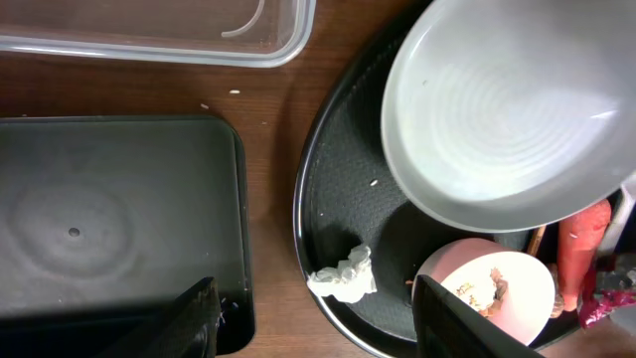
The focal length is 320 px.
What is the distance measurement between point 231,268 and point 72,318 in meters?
0.14

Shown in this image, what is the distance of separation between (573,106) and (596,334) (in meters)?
0.28

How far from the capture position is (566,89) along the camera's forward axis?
0.26 metres

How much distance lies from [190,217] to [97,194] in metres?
0.07

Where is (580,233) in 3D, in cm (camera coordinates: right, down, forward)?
(22.8, 4.6, 27.8)

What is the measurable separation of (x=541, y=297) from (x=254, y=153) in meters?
0.27

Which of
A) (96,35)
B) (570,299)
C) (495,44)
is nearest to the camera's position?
(96,35)

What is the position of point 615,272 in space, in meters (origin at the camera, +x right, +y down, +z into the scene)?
(0.268, 0.084, 0.288)

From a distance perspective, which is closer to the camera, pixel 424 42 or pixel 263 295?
pixel 424 42

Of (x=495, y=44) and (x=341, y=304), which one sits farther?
(x=341, y=304)

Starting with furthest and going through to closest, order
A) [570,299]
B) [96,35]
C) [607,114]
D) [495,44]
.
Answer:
[570,299], [607,114], [495,44], [96,35]

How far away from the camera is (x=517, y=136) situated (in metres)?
0.27

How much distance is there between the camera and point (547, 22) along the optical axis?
23.9 centimetres

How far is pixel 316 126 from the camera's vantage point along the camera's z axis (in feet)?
0.73

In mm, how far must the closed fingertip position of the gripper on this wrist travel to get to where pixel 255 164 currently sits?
166

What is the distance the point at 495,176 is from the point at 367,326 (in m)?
0.18

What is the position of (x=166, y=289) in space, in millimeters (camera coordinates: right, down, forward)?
(-128, 92, 269)

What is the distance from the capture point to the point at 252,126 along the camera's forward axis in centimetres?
23.9

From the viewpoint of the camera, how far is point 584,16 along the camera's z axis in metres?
0.24

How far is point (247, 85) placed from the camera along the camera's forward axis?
23.0 cm

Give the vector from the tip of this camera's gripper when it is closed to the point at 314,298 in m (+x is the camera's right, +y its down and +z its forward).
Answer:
(-0.003, 0.067, 0.177)

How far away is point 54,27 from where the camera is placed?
203 mm

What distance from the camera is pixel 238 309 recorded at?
0.909ft

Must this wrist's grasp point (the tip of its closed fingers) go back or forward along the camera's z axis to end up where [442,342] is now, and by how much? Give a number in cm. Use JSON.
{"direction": "back", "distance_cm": 1.9}

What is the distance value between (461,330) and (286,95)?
0.20 metres

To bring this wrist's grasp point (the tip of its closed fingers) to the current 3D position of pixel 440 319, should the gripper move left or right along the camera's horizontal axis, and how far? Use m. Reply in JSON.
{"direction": "right", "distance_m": 0.029}
